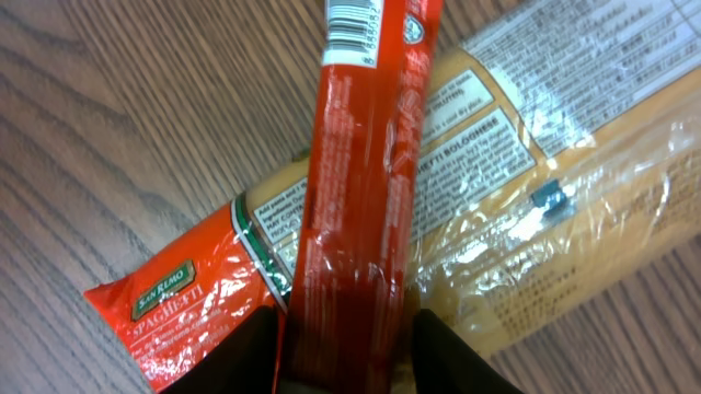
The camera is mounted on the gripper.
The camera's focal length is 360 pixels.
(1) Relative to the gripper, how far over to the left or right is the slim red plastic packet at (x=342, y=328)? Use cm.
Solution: The TCP must translate sideways to align with the slim red plastic packet at (x=342, y=328), by 0.1 cm to the left.
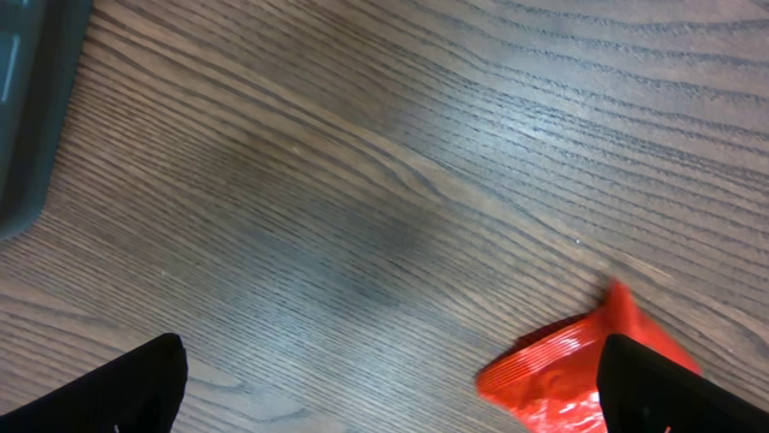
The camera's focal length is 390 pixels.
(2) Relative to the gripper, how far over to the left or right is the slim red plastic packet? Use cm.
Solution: The TCP must translate sideways to align with the slim red plastic packet, by 8.6 cm to the right.
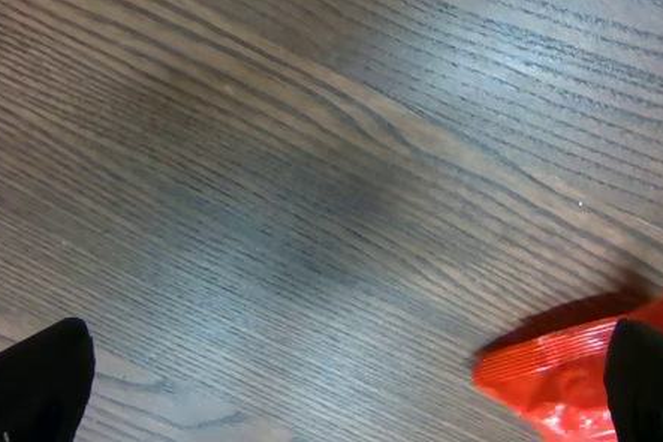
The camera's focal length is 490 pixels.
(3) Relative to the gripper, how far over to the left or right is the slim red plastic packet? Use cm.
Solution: The TCP must translate sideways to align with the slim red plastic packet, by 9.0 cm to the right.
